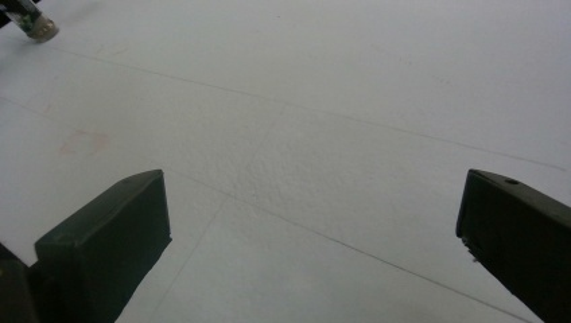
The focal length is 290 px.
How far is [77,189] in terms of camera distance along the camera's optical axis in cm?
24.8

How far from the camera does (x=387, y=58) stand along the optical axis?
25.3cm

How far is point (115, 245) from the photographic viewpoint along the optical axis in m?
0.065

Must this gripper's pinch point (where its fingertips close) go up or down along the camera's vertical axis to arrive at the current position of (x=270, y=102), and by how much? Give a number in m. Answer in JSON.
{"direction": "up", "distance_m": 0.057}

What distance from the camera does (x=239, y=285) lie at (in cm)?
17.7

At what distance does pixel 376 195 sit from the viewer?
0.189 meters

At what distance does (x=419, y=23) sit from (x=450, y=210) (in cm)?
18.5

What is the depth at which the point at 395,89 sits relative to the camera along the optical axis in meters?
0.233

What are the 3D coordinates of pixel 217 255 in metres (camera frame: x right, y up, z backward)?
(-0.044, -0.061, -0.191)

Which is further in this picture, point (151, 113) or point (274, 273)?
point (151, 113)

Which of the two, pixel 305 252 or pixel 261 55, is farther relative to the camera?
pixel 261 55

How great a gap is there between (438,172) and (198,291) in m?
0.169

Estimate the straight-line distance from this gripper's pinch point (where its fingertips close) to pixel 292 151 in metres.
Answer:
0.110

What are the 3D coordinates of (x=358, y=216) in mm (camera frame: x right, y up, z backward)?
(47, -35, -184)

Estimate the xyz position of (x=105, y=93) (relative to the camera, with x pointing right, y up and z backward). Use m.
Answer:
(-0.194, 0.073, -0.315)

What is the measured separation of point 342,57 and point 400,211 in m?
0.153

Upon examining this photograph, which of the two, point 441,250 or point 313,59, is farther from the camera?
point 313,59

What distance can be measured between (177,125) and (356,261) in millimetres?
190

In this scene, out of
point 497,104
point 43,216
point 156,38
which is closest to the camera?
point 497,104

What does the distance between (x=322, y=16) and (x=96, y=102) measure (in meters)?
0.256

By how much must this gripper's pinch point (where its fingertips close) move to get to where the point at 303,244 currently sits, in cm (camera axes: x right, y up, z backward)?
(0.3, -4.5, -7.0)

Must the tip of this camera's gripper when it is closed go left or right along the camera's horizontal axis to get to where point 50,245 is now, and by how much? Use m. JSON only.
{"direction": "left", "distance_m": 0.053}

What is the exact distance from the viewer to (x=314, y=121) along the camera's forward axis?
23.3 cm

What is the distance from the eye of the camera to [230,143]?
9.40 inches

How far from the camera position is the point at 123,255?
0.223ft

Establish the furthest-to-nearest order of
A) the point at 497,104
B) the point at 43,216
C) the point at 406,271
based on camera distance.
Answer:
the point at 43,216 → the point at 497,104 → the point at 406,271
